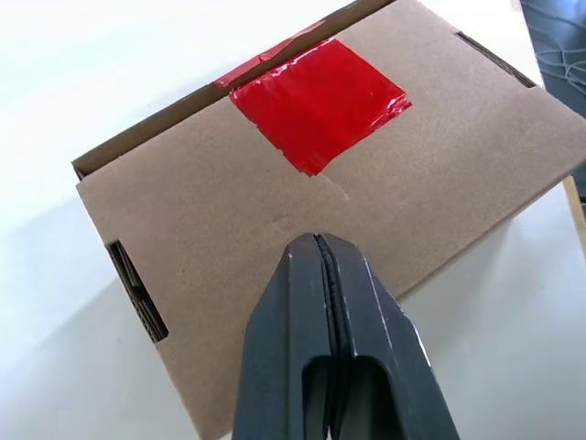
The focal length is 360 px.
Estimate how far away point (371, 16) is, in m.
0.147
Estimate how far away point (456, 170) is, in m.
0.112
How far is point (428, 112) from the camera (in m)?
0.123
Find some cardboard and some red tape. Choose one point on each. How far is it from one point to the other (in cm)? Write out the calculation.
Cardboard: at (196, 213), depth ≈ 11.2 cm
Red tape: at (322, 101), depth ≈ 12.8 cm
Offset in the image plane ≈ 5.7 cm
Depth offset = 12.8 - 11.2 = 1.6 cm
Total distance = √(offset in the image plane² + depth offset²) = √(5.7² + 1.6²) = 5.9 cm
